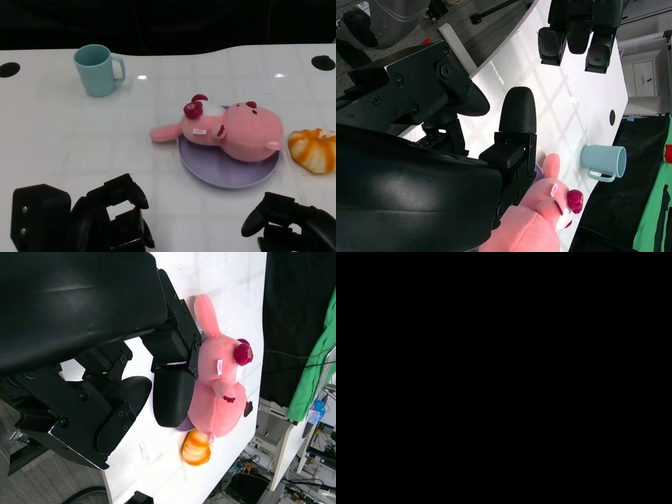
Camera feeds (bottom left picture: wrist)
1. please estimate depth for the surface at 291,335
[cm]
82.2
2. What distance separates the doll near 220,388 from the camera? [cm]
32.1
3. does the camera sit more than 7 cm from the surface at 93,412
yep
